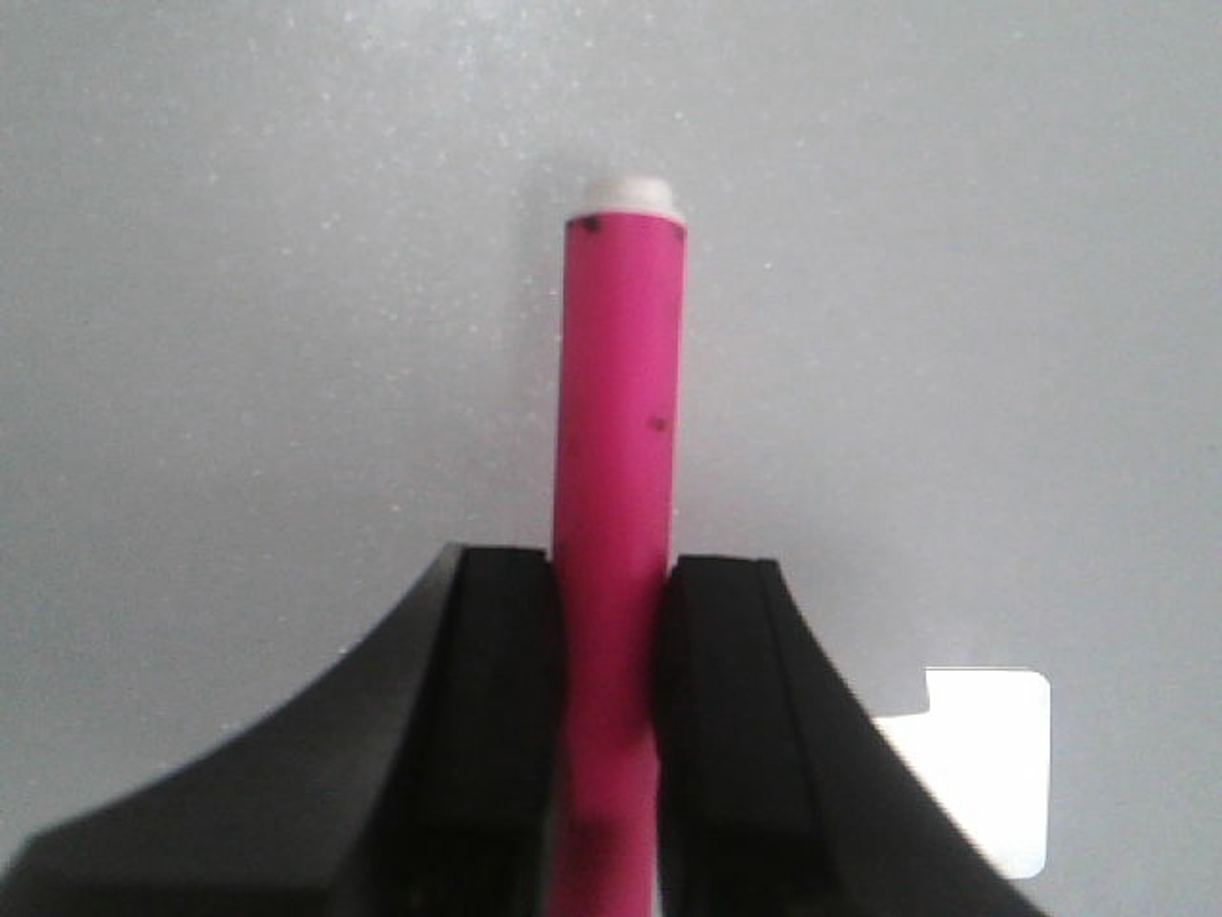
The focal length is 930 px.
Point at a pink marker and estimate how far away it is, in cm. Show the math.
Location: (625, 243)
Edge pixels: (555, 545), (669, 550)
Size in pixels = √((669 − 555)² + (550 − 545)²) = 114 px
Real size ≈ 1.4 cm
Distance from the camera = focal length × real size ÷ size in pixels = 930 × 1.4 ÷ 114 = 11.4 cm
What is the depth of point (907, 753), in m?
0.132
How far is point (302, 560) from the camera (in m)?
0.125
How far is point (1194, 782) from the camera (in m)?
0.135
